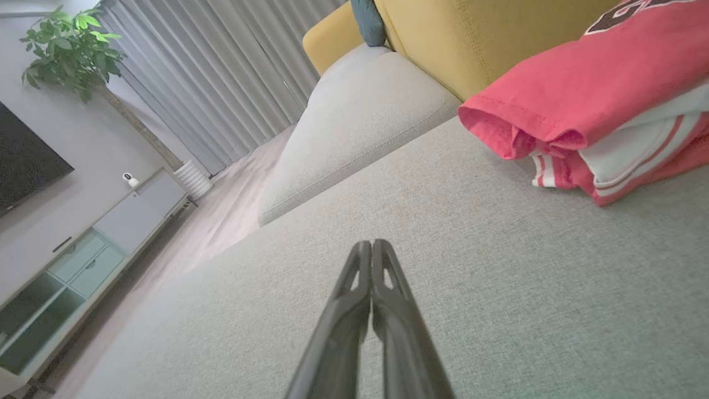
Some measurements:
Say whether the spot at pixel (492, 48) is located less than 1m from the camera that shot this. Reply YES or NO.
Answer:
YES
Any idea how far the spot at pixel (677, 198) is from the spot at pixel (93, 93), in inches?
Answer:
165.2in
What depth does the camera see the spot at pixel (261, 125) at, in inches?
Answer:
157.6in
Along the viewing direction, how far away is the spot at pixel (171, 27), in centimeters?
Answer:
349.1cm
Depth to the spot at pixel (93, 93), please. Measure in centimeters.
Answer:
316.0cm
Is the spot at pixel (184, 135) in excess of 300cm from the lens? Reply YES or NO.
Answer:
YES
